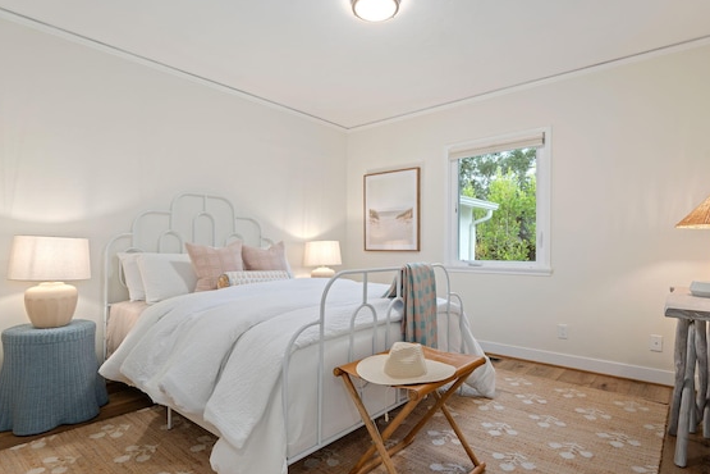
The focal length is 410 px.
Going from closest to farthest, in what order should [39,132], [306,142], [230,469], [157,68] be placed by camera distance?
[230,469] → [39,132] → [157,68] → [306,142]

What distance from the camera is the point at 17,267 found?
2.30m

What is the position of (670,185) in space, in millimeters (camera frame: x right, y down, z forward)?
(2270, -370, 2950)

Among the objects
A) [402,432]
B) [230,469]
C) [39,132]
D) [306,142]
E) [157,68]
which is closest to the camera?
[230,469]

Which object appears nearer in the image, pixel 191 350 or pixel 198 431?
pixel 191 350

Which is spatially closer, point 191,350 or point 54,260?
point 191,350

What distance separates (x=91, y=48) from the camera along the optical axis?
2.90m

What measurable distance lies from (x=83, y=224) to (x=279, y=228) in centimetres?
175

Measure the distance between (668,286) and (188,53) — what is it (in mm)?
3921

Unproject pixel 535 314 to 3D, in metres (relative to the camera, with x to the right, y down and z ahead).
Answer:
(1.57, 0.68, 3.55)

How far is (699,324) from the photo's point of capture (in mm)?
1904

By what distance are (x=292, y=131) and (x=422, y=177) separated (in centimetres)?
147

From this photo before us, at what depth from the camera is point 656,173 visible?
118 inches

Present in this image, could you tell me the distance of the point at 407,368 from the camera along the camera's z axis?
1.55 metres

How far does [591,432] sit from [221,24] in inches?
130

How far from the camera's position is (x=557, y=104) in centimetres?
346

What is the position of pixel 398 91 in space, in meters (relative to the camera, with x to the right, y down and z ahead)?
(0.40, -1.33, 3.79)

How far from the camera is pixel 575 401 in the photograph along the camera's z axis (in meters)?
2.65

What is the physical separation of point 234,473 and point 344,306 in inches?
35.1

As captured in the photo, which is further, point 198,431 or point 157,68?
point 157,68

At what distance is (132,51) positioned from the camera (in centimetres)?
307

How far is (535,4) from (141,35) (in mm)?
2567

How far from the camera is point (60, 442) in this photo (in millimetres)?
2066
